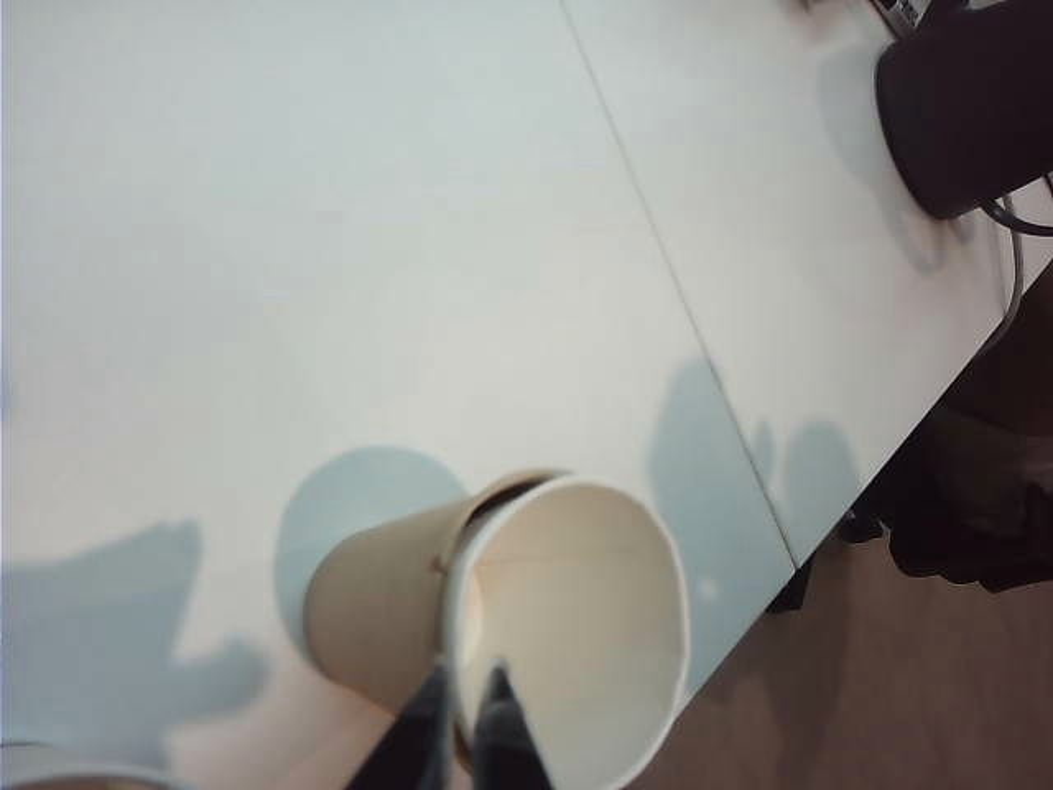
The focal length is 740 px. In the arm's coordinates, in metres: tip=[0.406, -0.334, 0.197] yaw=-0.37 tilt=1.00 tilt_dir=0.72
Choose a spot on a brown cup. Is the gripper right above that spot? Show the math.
Brown cup: pixel (372, 601)
Spot straight below the gripper: (180, 666)
Error right in the image ≈ 0.033 m
Error up in the image ≈ 0.017 m
Image right, in the arm's axes = (cos(yaw), sin(yaw)) = (cos(-0.37), sin(-0.37)) = (0.932, -0.362)
Image up, in the arm's axes = (-sin(yaw), cos(yaw)) = (0.362, 0.932)
Move = error right × image right + error up × image up = 0.033 × (0.932, -0.362) + 0.017 × (0.362, 0.932) = (0.037, 0.004) m
Target = tip + move = (0.406, -0.334) + (0.037, 0.004) = (0.443, -0.330) m
Length of the move = √(0.037² + 0.004²) = 0.037 m
Lined up (within 0.02 m)? 0.037 ≥ 0.02, so no
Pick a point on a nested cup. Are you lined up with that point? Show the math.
Nested cup: pixel (568, 644)
Spot straight below the gripper: (180, 666)
Error right in the image ≈ 0.088 m
Error up in the image ≈ 0.008 m
Image right, in the arm's axes = (cos(yaw), sin(yaw)) = (cos(-0.37), sin(-0.37)) = (0.932, -0.362)
Image up, in the arm's axes = (-sin(yaw), cos(yaw)) = (0.362, 0.932)
Move = error right × image right + error up × image up = 0.088 × (0.932, -0.362) + 0.008 × (0.362, 0.932) = (0.085, -0.024) m
Target = tip + move = (0.406, -0.334) + (0.085, -0.024) = (0.491, -0.358) m
Length of the move = √(0.085² + (-0.024)²) = 0.088 m
Lined up (within 0.02 m)? 0.088 ≥ 0.02, so no
